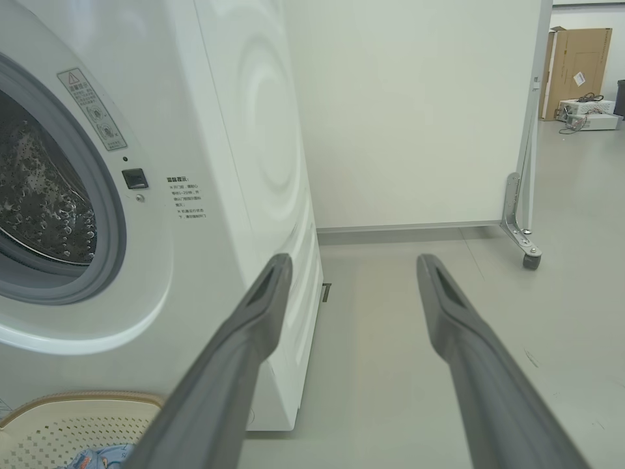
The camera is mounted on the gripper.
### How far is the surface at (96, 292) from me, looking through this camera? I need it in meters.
Maybe 0.461 m.

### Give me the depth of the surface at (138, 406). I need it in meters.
The camera is 0.509 m from the surface at (138, 406).

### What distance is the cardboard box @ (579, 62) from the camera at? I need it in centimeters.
About 326.4 cm from the camera.

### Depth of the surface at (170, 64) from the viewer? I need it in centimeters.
Somewhere near 30.1 cm.

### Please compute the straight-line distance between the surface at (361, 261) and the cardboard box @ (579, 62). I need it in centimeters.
It comes to 396.8 cm.

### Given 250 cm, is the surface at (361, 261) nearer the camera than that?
yes

